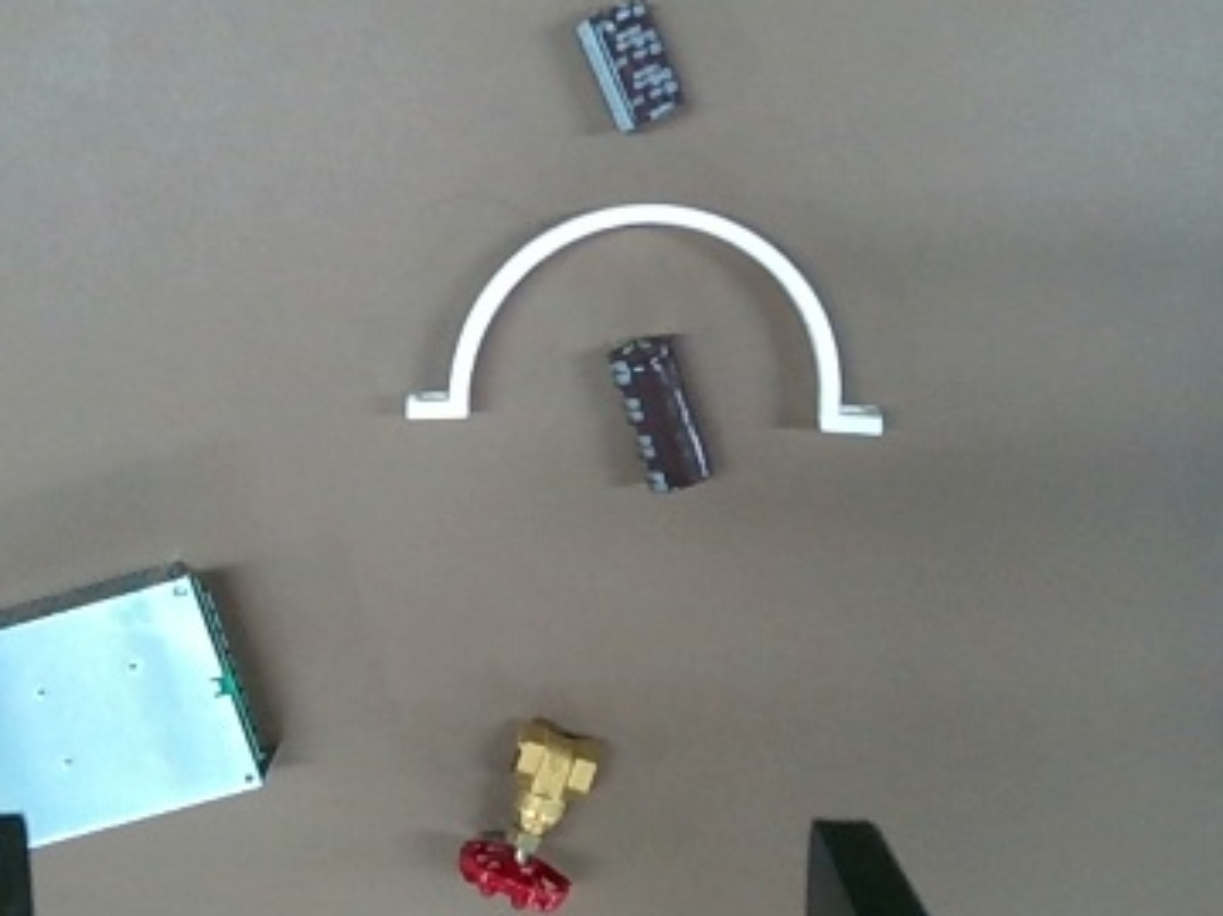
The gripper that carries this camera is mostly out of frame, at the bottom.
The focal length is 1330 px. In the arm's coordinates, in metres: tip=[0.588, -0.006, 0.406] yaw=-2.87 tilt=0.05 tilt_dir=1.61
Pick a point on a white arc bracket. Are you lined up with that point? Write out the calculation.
White arc bracket: pixel (434, 403)
Going straight down, the gripper lands at: (490, 403)
Error right in the image ≈ -0.023 m
Error up in the image ≈ 0.004 m
Image right, in the arm's axes = (cos(yaw), sin(yaw)) = (cos(-2.87), sin(-2.87)) = (-0.963, -0.268)
Image up, in the arm's axes = (-sin(yaw), cos(yaw)) = (0.268, -0.963)
Move = error right × image right + error up × image up = -0.023 × (-0.963, -0.268) + 0.004 × (0.268, -0.963) = (0.023, 0.002) m
Goal = tip + move = (0.588, -0.006) + (0.023, 0.002) = (0.611, -0.004) m
Length of the move = √(0.023² + 0.002²) = 0.023 m
Lined up (within 0.02 m)? 0.023 ≥ 0.02, so no
